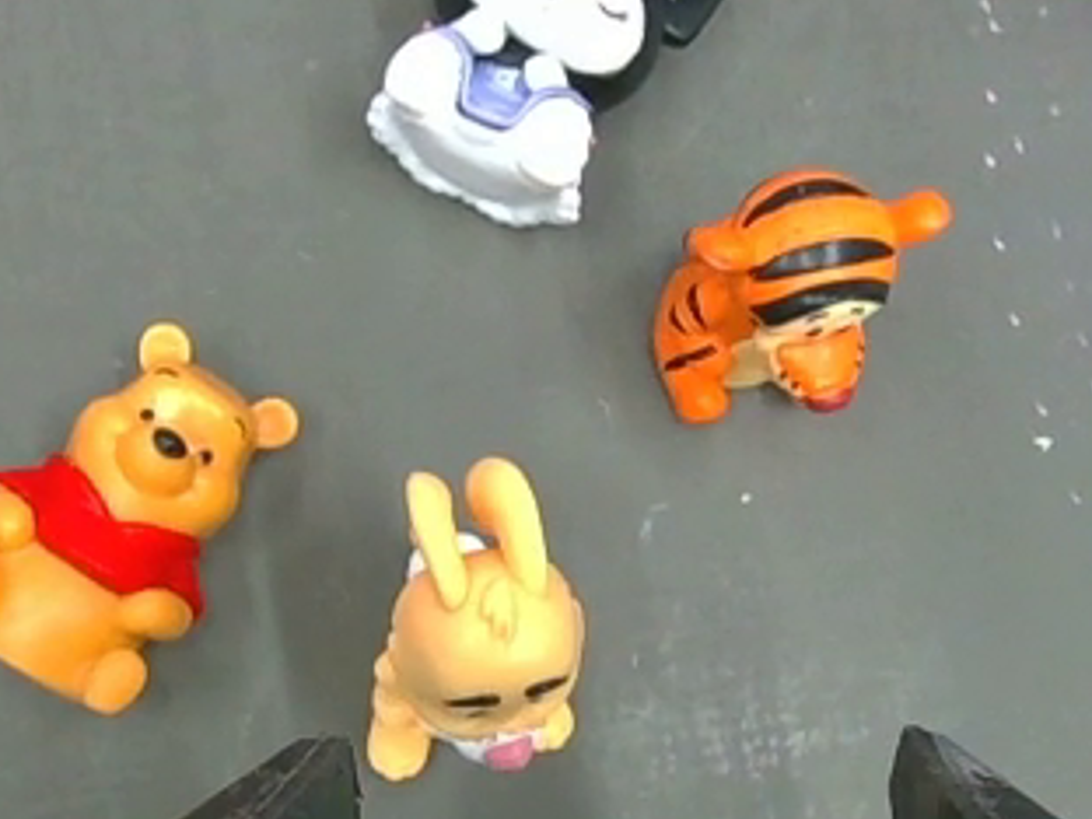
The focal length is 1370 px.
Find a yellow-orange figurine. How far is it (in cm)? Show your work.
Pixel: (82, 572)
Edge pixels: (12, 666), (208, 372)
Span in the image = sqrt((208 - 12)**2 + (666 - 372)**2) = 353 px
True span ~ 4.5 cm
Distance from the camera = focal length * true span / span in the image = 1370 * 4.5 / 353 = 17.5 cm
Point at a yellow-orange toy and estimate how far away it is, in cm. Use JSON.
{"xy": [775, 292], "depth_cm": 17.9}
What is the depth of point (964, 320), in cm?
23.4
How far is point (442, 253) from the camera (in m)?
0.21
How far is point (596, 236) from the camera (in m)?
0.22
